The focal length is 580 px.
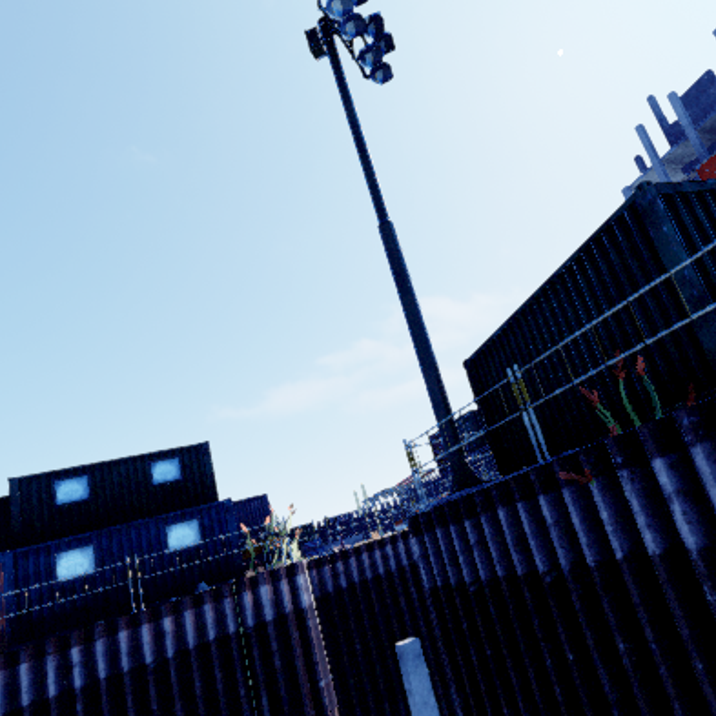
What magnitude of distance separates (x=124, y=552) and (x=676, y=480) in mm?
17435

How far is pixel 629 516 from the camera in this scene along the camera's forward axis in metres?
6.04

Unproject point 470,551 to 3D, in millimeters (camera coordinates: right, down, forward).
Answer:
(1845, 3012, 9142)

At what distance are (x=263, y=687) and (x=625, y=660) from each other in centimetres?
1273

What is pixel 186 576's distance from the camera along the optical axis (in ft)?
63.1

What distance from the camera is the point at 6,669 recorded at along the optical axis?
15.3m

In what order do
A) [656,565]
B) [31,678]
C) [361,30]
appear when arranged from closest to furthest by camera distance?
[656,565] < [361,30] < [31,678]

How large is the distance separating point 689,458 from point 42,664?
1583 centimetres

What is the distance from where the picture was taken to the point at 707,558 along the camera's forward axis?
5091mm

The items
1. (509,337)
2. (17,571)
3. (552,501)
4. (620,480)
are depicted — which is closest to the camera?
(620,480)

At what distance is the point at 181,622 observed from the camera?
54.4ft

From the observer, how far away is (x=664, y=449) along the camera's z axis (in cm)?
540

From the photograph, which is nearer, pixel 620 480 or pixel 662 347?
pixel 620 480

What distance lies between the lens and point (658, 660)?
18.9ft

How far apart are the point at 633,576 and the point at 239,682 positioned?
13399 millimetres

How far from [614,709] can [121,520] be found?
18.6 meters

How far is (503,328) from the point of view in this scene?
1003cm

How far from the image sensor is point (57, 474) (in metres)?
21.6

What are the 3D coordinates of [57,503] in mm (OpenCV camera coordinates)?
(-9558, 4691, 21241)

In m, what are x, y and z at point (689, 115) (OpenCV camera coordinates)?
(30.34, -22.18, 48.05)

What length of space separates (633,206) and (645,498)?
3389 millimetres

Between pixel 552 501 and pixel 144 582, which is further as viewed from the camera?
pixel 144 582
